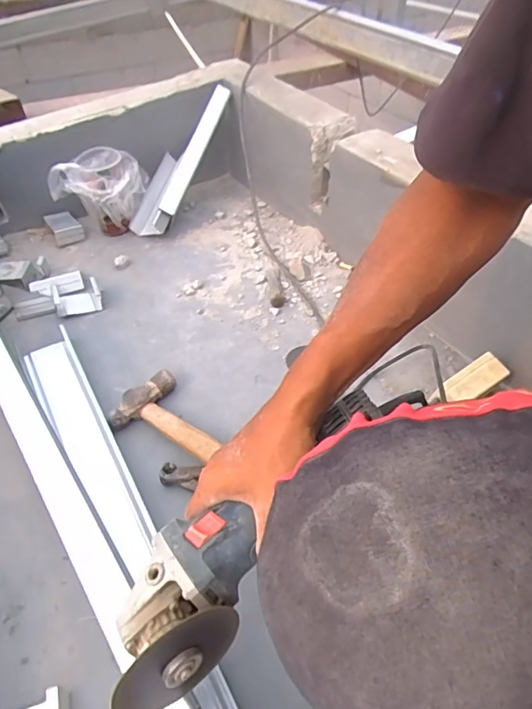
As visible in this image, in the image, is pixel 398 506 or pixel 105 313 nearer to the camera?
pixel 398 506

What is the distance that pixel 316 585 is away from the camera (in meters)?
0.157

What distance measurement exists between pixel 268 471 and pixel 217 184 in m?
0.975

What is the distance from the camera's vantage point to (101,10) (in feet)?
6.397

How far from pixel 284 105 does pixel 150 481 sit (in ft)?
2.521

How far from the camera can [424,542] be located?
14.5 centimetres

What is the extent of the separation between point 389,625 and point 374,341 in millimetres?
256

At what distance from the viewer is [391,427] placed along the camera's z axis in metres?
0.185

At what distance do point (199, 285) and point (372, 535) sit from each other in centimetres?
77.0

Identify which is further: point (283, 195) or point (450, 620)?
point (283, 195)

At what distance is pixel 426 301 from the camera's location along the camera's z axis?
1.232ft

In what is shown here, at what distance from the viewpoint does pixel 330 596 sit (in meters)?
0.153

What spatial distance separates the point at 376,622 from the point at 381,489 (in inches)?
1.56

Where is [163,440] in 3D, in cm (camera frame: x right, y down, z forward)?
(-13.8, 11.6, 64.5)

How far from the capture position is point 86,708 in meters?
0.452

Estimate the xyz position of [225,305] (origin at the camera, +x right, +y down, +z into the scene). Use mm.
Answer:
(-73, -88, 858)

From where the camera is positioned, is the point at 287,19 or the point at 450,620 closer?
the point at 450,620

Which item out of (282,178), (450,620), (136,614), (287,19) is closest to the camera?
(450,620)

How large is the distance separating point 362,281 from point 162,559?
26.1 centimetres

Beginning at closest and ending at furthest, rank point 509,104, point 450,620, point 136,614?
1. point 450,620
2. point 509,104
3. point 136,614

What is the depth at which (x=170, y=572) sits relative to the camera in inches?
13.72

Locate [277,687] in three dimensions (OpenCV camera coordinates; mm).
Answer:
(12, 326, 467)

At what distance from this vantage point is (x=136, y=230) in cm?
100.6
